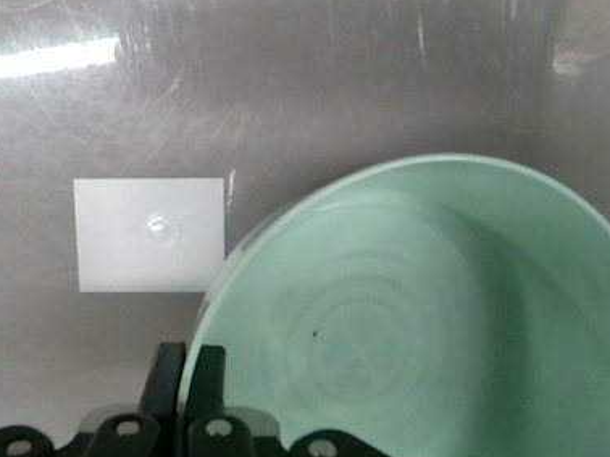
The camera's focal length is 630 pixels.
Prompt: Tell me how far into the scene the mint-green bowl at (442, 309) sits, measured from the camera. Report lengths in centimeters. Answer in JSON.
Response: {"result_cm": 18.1}

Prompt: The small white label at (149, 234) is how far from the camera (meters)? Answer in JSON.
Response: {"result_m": 0.190}

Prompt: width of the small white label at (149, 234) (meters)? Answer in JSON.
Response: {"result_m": 0.045}

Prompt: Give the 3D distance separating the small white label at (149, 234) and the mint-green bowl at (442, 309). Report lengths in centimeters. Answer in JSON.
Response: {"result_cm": 8.9}

